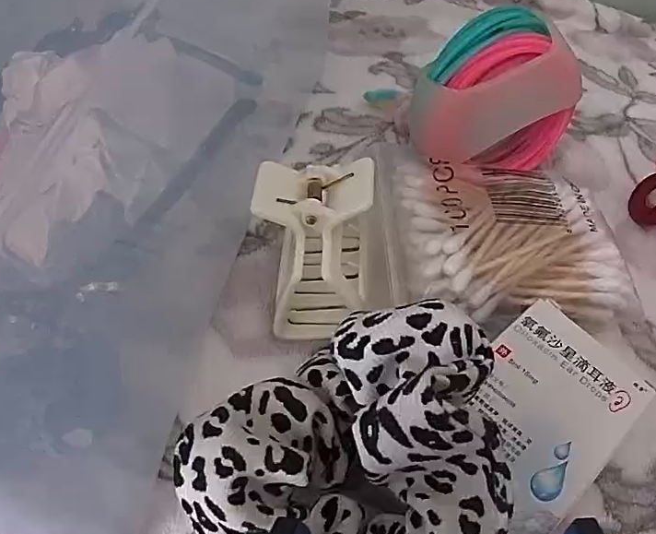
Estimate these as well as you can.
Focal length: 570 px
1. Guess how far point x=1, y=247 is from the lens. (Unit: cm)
7.5cm
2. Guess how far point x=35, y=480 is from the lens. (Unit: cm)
9.5cm
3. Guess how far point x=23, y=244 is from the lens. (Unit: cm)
8.2cm
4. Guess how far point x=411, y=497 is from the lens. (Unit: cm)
10.8cm
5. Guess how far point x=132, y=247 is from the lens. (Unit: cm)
12.3cm
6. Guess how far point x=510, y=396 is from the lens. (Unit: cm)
13.9cm
